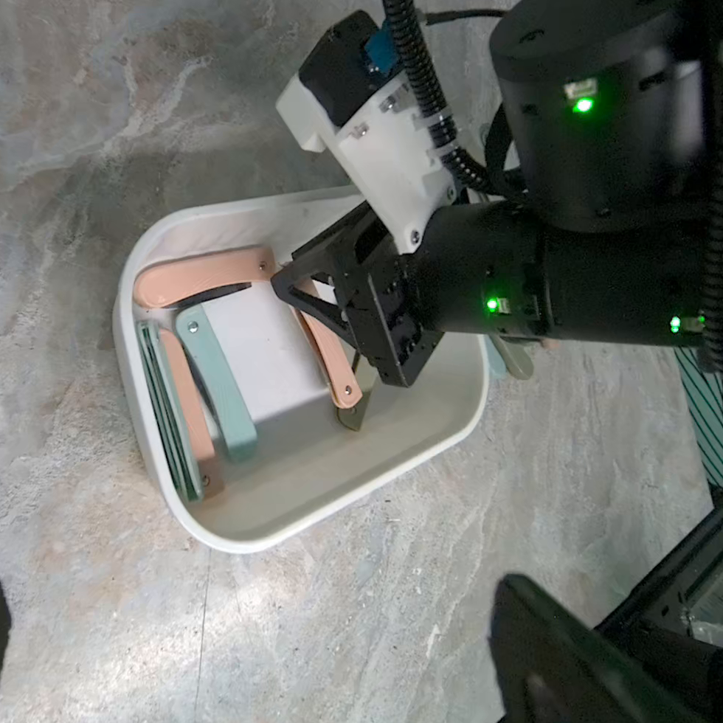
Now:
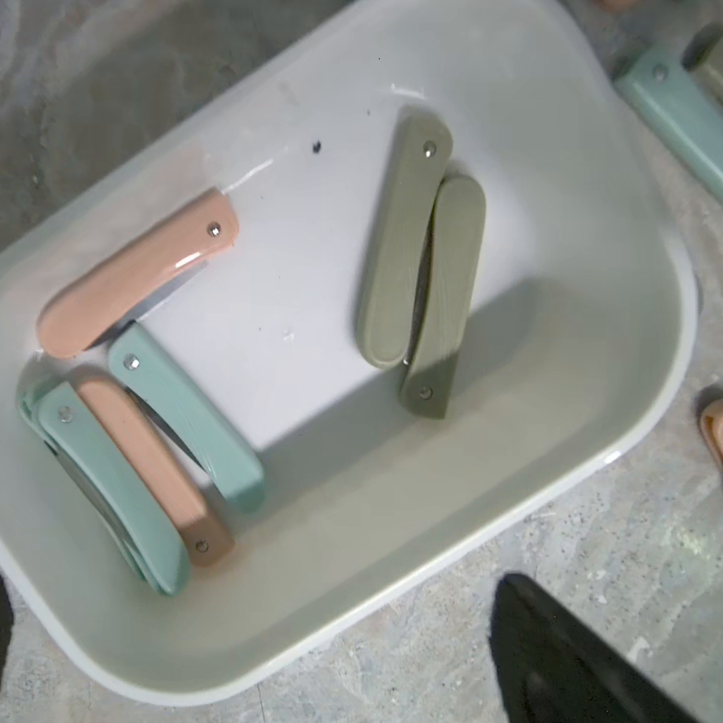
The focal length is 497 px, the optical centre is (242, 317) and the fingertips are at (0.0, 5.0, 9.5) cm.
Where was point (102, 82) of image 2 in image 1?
[214, 159]
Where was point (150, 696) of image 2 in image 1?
[206, 539]
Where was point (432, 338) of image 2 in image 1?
[359, 380]
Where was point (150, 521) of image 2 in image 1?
[190, 440]
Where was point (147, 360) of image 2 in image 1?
[204, 329]
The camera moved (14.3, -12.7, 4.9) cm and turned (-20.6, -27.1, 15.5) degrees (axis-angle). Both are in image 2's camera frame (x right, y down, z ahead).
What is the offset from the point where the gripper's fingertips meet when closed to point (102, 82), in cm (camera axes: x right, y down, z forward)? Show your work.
Same point in image 1: (214, 159)
Lens distortion: small
Without the rotation = (214, 159) rotated by (20.6, 27.1, -15.5) degrees = (396, -118)
Shift in x = 396 - 102 = 294 px
Pixels from centre = 396 - 242 = 154 px
Depth = (focal length * move right - pixels from centre * move ahead) / shift = (497 * 14.3 - 154 * 4.9) / 294 = (7107.1 - 754.6) / 294 = 6352.5 / 294 = 21.6 cm
Right of the camera ~ -6.1 cm
Down from the camera ~ -9.6 cm
From the fingertips = (right, down, depth) - fingertips = (-6.1, -9.6, 21.6) - (0.0, 5.0, 9.5) = (-6.1, -14.6, 12.1) cm
If I closed now, would that point be between the fingertips? no
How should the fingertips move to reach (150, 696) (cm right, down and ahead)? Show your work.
Same point in image 1: (206, 539)
Lens distortion: small
Without the rotation = (206, 539) rotated by (20.6, 27.1, -15.5) degrees = (484, 327)
Shift in y = 327 - 696 = -369 px
Pixels from centre = 327 - 317 = 10 px
Depth = (focal length * move down - pixels from centre * move ahead) / shift = (497 * (-12.7) - 10 * 4.9) / (-369) = (-6311.9 - 49) / (-369) = -6360.9 / (-369) = 17.2 cm
Right of the camera ~ -3.2 cm
Down from the camera ~ 12.3 cm
From the fingertips = (right, down, depth) - fingertips = (-3.2, 12.3, 17.2) - (0.0, 5.0, 9.5) = (-3.2, 7.3, 7.7) cm
If I closed now, would that point be between the fingertips? no
